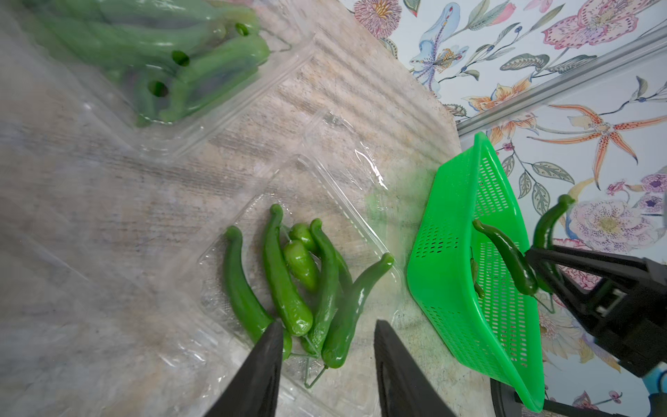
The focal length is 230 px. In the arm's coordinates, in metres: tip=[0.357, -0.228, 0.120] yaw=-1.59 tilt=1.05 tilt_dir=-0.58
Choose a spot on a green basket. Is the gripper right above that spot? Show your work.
Green basket: at (494, 341)
Spot straight below the gripper: (238, 320)
Gap right in the image ~ 0.241 m
Gap up in the image ~ -0.027 m
Image right, in the arm's axes = (cos(yaw), sin(yaw)) = (cos(-1.59), sin(-1.59)) = (-0.019, -1.000)
Image up, in the arm's axes = (-sin(yaw), cos(yaw)) = (1.000, -0.019)
Move = gap right * image right + gap up * image up = 0.241 * (-0.019, -1.000) + (-0.027) * (1.000, -0.019) = (-0.032, -0.240) m
Target = tip + move = (0.357, -0.228) + (-0.032, -0.240) = (0.325, -0.468) m
Distance to move = sqrt((-0.032)**2 + (-0.240)**2) = 0.242 m
Lined up (within 0.02 m)? 0.242 >= 0.02, so no
